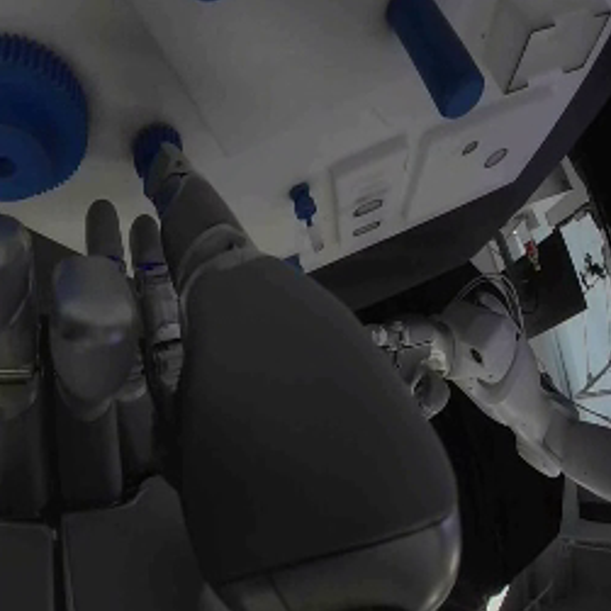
Between pixel x=458, y=181 and pixel x=195, y=25, the one that comes first in depth is pixel x=195, y=25.
Pixel x=471, y=86 sits 8.8 centimeters from the camera.
For pixel x=200, y=40 versus pixel x=415, y=210, the deeper object is pixel x=415, y=210.
A straight line from pixel x=415, y=210 to pixel x=471, y=86 would be 25.0 centimeters long.
